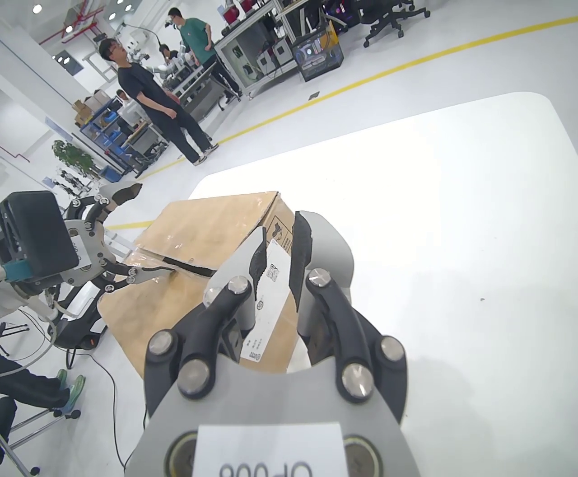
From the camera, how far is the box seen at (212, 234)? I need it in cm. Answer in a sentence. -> The z-distance from the camera to the box seen at (212, 234) is 28.5 centimeters.
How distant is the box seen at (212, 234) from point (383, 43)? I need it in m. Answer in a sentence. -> The distance of point (383, 43) from the box seen at (212, 234) is about 3.052 meters.
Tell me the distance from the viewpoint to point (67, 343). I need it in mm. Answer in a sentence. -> From the lens, point (67, 343) is about 1611 millimeters away.
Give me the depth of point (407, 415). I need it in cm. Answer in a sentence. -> Along the camera's viewing axis, point (407, 415) is 20.5 centimeters out.
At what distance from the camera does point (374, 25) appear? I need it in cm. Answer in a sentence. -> In camera coordinates, point (374, 25) has a depth of 235.0 centimeters.
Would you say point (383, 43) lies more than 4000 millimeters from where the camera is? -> no
